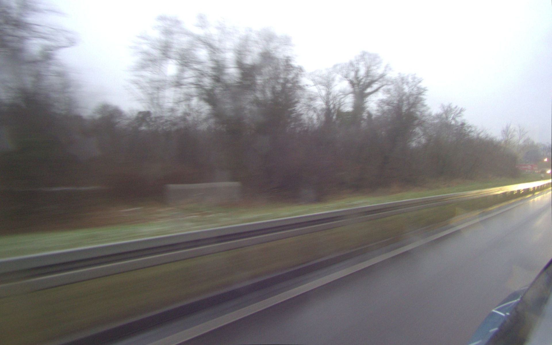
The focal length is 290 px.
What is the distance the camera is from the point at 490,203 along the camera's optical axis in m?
12.0

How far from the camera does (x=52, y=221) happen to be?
39.6 ft

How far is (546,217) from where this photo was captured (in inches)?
357

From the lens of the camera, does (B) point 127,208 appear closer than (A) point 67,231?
No

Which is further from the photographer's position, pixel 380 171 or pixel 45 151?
pixel 380 171

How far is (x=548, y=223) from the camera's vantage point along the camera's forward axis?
8.07 meters

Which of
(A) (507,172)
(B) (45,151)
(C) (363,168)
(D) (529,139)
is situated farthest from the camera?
(D) (529,139)

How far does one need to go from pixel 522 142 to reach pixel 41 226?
86.8 meters

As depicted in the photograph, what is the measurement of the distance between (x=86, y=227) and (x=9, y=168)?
10.4 ft

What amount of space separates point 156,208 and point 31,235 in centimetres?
568

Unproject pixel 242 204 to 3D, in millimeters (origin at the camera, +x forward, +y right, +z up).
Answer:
(16368, -1692, -1932)

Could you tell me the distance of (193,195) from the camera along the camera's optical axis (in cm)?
1815

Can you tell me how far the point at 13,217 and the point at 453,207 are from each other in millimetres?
16000

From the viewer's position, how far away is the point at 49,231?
10499 mm

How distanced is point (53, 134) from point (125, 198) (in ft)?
16.4

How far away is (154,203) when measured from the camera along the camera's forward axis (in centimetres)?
1646

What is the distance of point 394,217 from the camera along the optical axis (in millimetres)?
7627

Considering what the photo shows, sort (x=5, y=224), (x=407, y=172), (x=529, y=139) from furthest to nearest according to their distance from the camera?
(x=529, y=139), (x=407, y=172), (x=5, y=224)

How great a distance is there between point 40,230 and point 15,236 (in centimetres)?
88

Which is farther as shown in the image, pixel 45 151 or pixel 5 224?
pixel 5 224

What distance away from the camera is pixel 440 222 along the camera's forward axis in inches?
312

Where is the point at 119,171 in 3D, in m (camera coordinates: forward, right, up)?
(16.52, -8.82, -0.11)

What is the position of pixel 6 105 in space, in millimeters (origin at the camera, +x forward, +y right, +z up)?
(11420, -10625, 2454)
